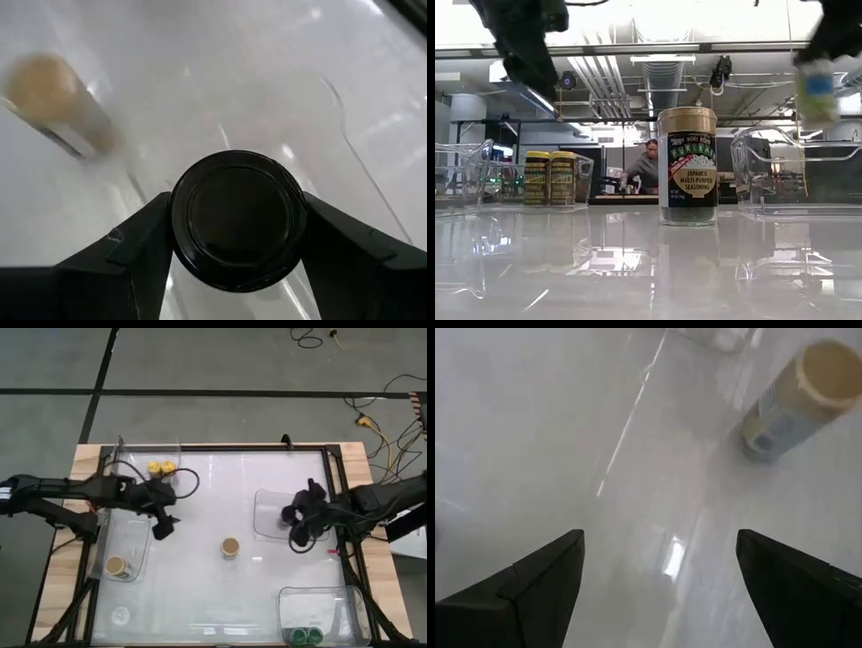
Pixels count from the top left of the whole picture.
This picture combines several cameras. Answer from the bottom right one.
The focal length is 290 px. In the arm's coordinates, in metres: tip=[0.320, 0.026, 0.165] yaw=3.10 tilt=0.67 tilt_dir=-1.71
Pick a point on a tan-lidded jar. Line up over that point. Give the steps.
Tan-lidded jar: pixel (801, 394)
Going straight down, the gripper lands at: (633, 566)
Error right in the image ~ 0.116 m
Error up in the image ~ 0.117 m
Image right, in the arm's axes = (cos(yaw), sin(yaw)) = (cos(3.10), sin(3.10)) = (-0.999, 0.042)
Image up, in the arm's axes = (-sin(yaw), cos(yaw)) = (-0.042, -0.999)
Move = error right * image right + error up * image up = 0.116 * (-0.999, 0.042) + 0.117 * (-0.042, -0.999) = (-0.121, -0.112) m
New position = tip + move = (0.320, 0.026) + (-0.121, -0.112) = (0.199, -0.086) m
Distance to move = sqrt((-0.121)**2 + (-0.112)**2) = 0.165 m
Lined up to begin with (within 0.02 m)? 0.165 >= 0.02, so no
